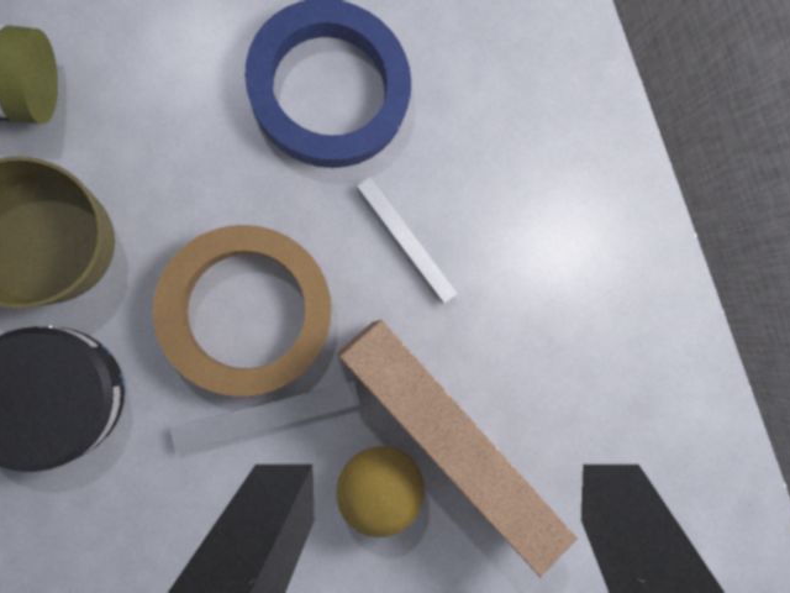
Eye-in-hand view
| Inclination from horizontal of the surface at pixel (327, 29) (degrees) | 89 deg |
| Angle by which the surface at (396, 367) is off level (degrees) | 0 deg |
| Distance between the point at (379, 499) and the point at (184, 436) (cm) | 13.5 centimetres |
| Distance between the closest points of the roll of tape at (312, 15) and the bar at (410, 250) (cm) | 1.4 centimetres |
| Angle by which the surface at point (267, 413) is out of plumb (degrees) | 90 deg |
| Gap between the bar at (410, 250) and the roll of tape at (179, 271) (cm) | 5.4 centimetres |
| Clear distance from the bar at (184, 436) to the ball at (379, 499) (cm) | 3.0 centimetres |
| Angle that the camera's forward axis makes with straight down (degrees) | 7 deg |
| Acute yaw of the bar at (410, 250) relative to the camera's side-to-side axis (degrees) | 53 deg |
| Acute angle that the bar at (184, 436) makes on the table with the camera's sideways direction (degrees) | 13 deg |
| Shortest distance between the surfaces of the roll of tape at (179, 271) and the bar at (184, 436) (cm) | 0.8 centimetres |
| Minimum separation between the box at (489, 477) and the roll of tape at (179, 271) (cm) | 1.1 centimetres |
